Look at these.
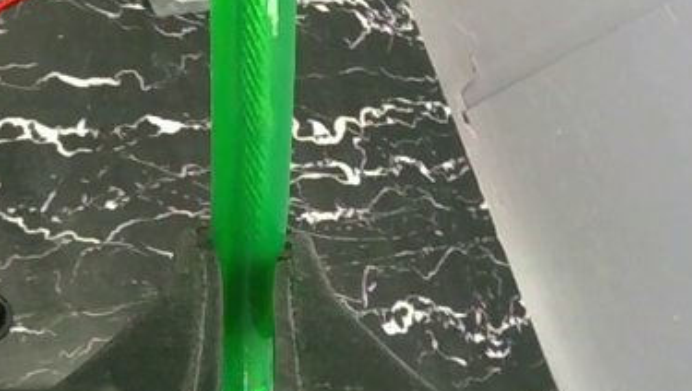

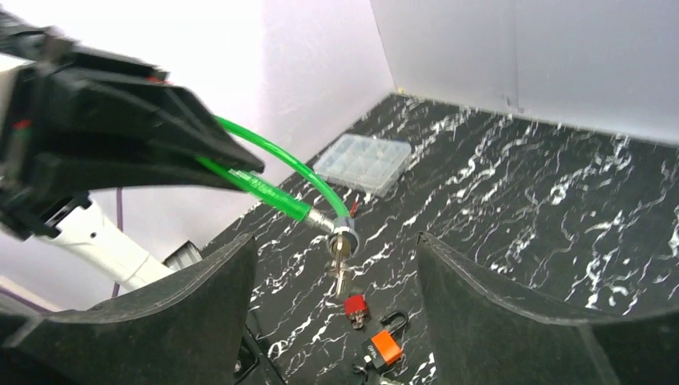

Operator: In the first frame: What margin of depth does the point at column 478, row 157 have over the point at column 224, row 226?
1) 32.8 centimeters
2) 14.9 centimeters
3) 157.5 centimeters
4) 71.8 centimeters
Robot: 4) 71.8 centimeters
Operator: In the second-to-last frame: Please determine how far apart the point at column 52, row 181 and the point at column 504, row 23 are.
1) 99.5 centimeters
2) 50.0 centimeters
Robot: 2) 50.0 centimeters
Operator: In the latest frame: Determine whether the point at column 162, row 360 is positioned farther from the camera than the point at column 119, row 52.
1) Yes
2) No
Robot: 2) No
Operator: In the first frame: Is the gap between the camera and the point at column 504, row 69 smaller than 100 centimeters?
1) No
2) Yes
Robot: 2) Yes
